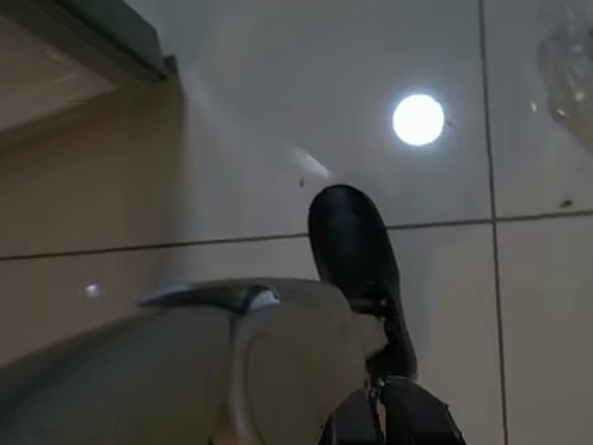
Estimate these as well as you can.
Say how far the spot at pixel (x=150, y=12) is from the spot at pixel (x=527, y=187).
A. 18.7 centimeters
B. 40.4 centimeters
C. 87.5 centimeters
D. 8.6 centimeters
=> B.
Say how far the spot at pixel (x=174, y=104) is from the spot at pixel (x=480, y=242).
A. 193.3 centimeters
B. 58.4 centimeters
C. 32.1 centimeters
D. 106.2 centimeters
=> C.
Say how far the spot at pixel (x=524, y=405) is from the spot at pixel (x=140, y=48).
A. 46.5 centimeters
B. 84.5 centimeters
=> A.
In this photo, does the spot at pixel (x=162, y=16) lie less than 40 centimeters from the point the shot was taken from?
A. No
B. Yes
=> A.
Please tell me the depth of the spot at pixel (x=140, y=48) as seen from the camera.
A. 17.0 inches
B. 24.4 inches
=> B.
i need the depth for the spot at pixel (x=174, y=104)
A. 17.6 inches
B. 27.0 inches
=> B.
